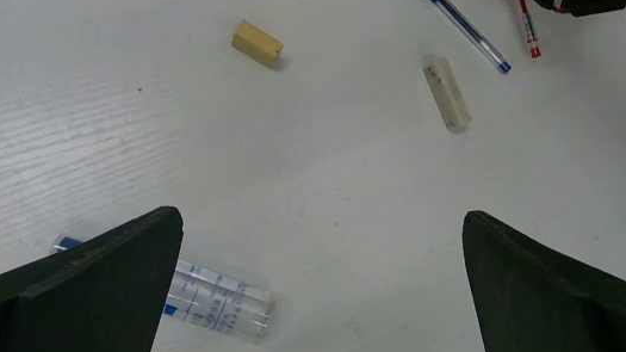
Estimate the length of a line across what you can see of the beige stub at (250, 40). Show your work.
True size ~ 3.3 cm
Edges: (235, 31), (278, 57)
Size in pixels = sqrt((278 - 235)**2 + (57 - 31)**2) = 50 px
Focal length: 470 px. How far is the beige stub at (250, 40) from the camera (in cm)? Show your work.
Distance from the camera = focal length * true size / size in pixels = 470 * 3.3 / 50 = 31.0 cm
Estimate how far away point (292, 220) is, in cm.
32.0
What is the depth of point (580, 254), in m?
0.39
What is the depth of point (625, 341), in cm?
6.5
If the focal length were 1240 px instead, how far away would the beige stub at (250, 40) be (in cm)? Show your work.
Distance from the camera = focal length * true size / size in pixels = 1240 * 3.3 / 50 = 81.8 cm
